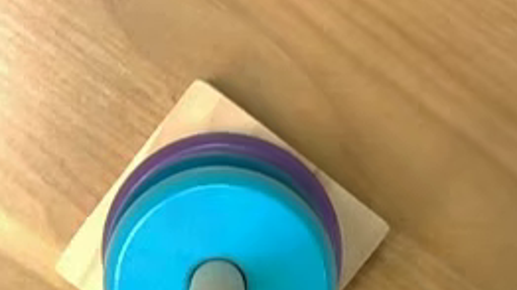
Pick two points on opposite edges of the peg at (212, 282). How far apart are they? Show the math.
Real size ≈ 1.4 cm
Endpoints: (190, 280), (245, 287)
Size in the image = √((245 − 190)² + (287 − 280)²) = 55 px
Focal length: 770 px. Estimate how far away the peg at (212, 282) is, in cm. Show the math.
Depth = focal length × real size / size in the image = 770 × 1.4 / 55 = 19.6 cm
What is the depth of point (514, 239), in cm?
27.7
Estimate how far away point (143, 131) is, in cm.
28.0
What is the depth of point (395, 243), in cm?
27.9
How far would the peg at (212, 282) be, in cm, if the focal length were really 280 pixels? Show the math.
Depth = focal length × real size / size in the image = 280 × 1.4 / 55 = 7.1 cm
